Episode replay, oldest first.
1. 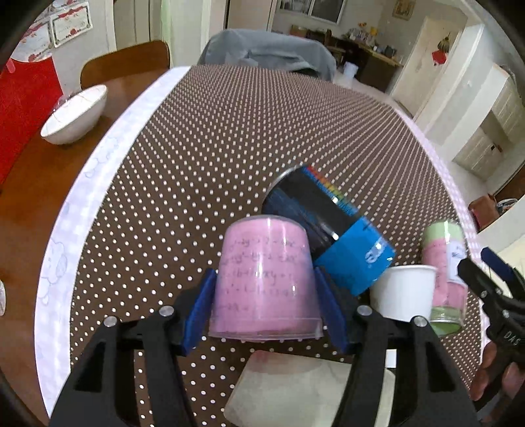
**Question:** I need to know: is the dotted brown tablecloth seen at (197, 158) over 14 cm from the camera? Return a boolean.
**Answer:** true

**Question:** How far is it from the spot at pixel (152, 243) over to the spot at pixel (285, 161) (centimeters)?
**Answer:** 18

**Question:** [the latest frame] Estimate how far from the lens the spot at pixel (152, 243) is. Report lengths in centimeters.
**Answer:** 17

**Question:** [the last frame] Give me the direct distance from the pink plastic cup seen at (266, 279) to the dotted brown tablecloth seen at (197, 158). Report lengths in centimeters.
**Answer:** 19

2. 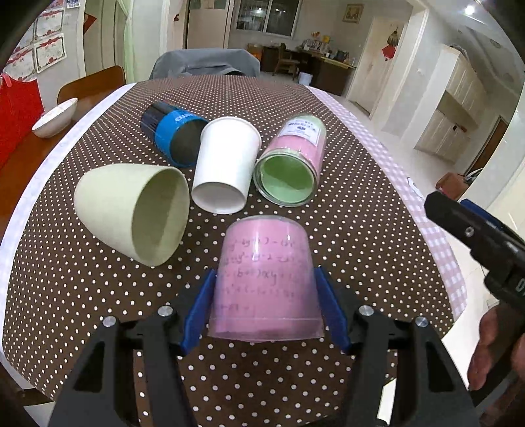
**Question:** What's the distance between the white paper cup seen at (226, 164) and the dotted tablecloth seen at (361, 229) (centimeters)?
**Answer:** 17

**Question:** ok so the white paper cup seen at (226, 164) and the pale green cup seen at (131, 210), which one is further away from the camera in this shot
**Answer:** white paper cup

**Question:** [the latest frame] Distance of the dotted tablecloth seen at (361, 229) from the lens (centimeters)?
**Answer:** 22

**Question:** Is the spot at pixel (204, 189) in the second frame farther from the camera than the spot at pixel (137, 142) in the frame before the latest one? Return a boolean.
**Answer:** false

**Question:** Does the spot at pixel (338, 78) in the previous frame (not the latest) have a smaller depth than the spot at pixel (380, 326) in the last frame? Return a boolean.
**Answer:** false

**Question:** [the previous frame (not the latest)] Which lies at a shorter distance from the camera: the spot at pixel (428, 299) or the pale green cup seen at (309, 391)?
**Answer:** pale green cup seen at (309, 391)

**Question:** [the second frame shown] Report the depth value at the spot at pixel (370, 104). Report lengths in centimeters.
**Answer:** 298

